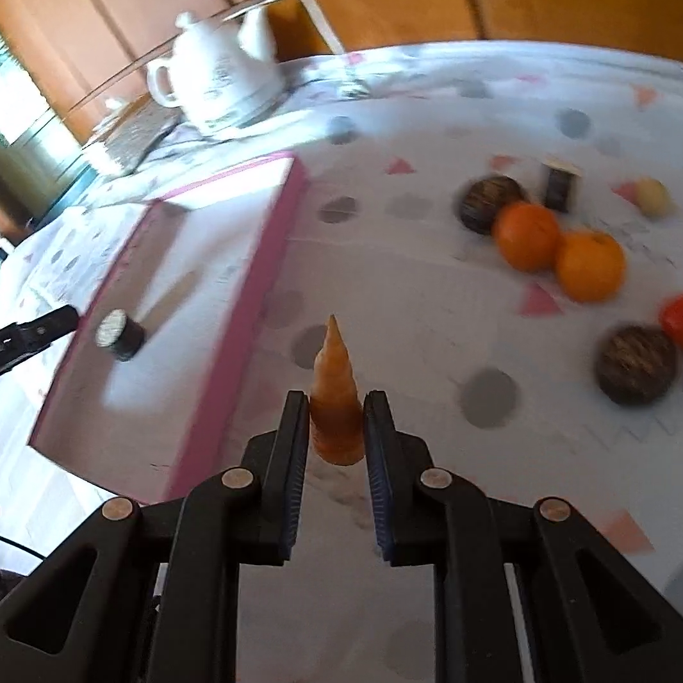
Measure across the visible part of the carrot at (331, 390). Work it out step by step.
True span ≈ 1.4 cm
Edge pixels: (307, 393), (356, 389)
Span in pixels = √((356 - 307)² + (393 - 389)²) = 49 px
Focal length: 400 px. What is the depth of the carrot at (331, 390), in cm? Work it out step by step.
Depth = focal length · true span / span in pixels = 400 · 1.4 / 49 = 11.4 cm
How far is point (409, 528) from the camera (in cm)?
6.5
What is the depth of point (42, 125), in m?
2.92
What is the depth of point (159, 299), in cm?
31.6
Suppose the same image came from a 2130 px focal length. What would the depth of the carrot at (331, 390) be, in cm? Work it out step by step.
Depth = focal length · true span / span in pixels = 2130 · 1.4 / 49 = 60.9 cm
